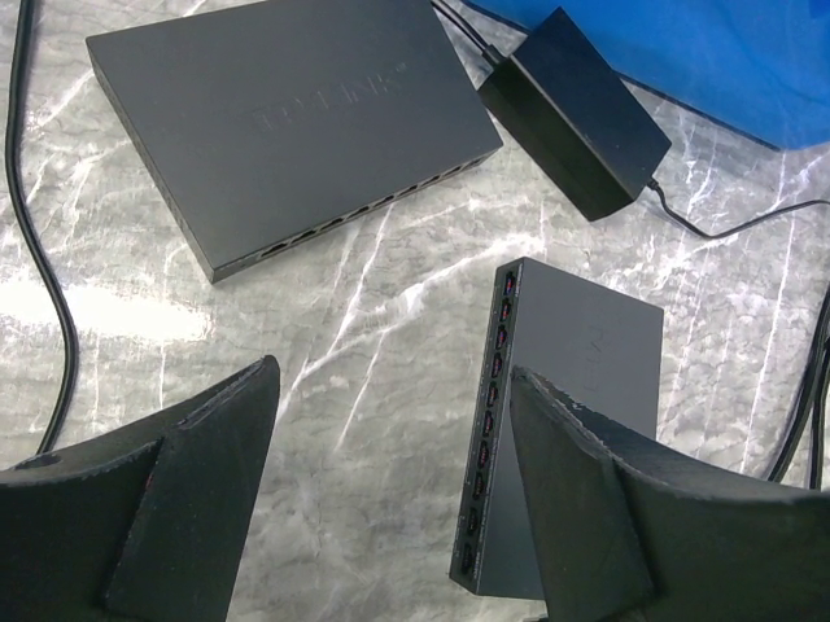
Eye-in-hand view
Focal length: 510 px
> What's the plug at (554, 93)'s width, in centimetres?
6.5
